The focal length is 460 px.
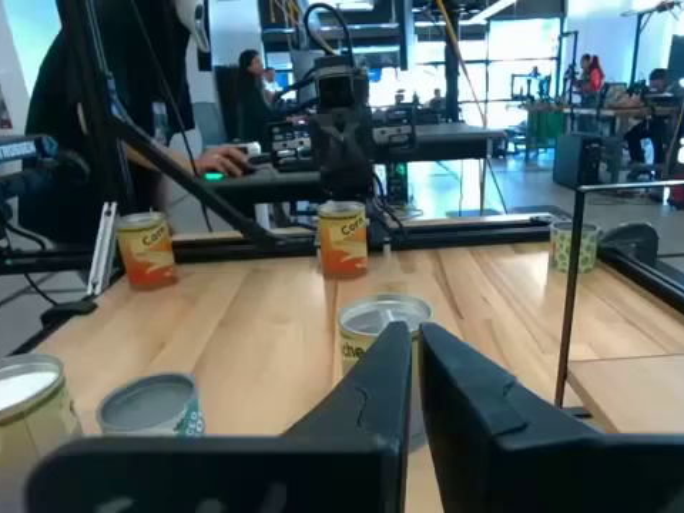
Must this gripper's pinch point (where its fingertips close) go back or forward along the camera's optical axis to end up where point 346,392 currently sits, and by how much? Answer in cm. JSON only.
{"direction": "back", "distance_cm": 3.7}

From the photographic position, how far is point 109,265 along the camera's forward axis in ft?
2.29

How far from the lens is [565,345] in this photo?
337 millimetres

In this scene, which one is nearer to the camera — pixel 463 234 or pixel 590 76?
pixel 463 234

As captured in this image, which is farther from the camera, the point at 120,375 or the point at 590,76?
the point at 590,76

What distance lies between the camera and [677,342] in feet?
1.44

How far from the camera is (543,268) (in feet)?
2.12

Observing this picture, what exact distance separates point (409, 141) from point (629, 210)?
3987mm

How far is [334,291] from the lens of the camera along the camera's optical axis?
61.9cm

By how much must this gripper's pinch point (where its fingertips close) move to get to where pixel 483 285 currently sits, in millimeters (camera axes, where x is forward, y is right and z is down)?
(497, 169, 19)

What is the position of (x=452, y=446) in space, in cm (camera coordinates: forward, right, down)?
(7.9, 1.9, 3.3)

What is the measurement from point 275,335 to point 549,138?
195.97 inches

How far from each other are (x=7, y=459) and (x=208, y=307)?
0.35 metres

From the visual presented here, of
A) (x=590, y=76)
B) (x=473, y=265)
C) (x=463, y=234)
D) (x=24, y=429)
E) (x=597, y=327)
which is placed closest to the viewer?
(x=24, y=429)

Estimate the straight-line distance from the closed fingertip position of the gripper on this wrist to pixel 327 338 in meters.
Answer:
0.40

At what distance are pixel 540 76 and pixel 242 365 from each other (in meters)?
4.86

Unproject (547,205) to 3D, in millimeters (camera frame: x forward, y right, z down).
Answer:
(4053, 1842, -452)

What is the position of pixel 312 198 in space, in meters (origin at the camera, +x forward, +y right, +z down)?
(0.798, -0.048, -0.097)

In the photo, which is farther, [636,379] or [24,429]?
[636,379]

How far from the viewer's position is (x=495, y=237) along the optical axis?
2.496ft

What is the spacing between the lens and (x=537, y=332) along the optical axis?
1.566ft

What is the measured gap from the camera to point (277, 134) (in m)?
0.62

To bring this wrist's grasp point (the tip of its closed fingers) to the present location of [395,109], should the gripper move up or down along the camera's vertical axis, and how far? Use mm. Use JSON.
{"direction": "up", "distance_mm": 208}

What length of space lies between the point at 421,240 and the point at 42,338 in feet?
1.74

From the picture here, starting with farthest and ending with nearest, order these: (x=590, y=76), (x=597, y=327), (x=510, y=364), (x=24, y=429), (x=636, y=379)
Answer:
(x=590, y=76) → (x=597, y=327) → (x=510, y=364) → (x=636, y=379) → (x=24, y=429)

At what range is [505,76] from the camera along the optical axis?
4.55 meters

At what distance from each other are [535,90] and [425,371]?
510.6 cm
